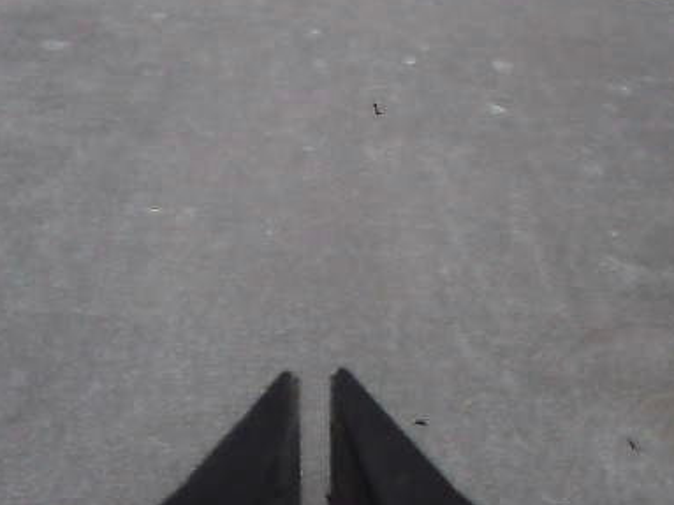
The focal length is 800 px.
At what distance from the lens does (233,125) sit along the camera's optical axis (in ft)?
1.467

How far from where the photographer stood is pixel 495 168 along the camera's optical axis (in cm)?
43.4

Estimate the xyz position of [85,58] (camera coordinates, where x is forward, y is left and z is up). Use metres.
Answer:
(0.505, 0.162, 0.125)

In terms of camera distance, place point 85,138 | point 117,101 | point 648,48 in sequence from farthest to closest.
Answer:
1. point 648,48
2. point 117,101
3. point 85,138

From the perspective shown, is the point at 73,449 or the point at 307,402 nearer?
the point at 73,449

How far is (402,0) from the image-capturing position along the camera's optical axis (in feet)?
2.123

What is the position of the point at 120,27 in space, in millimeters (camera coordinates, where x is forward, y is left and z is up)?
(552, 153, 159)

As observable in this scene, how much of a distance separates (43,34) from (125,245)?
257 millimetres

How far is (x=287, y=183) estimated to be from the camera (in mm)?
402

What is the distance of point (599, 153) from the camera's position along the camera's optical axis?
45.5 centimetres

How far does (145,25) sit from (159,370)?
1.130ft

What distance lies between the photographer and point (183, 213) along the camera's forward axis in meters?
0.372

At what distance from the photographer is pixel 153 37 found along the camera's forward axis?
0.542 metres

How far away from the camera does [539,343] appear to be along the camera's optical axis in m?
0.320

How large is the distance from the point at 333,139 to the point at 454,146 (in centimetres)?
6.9

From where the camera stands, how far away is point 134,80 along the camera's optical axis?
48.6 cm

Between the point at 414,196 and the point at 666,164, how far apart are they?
0.154 meters

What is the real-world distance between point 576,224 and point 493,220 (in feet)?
0.133

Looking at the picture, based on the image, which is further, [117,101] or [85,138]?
[117,101]

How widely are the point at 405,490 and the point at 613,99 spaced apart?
0.482m

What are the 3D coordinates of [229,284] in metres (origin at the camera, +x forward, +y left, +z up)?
(0.334, 0.045, -0.013)

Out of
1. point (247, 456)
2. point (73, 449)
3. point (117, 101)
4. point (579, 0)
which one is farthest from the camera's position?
point (579, 0)

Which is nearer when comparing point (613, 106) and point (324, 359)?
point (324, 359)
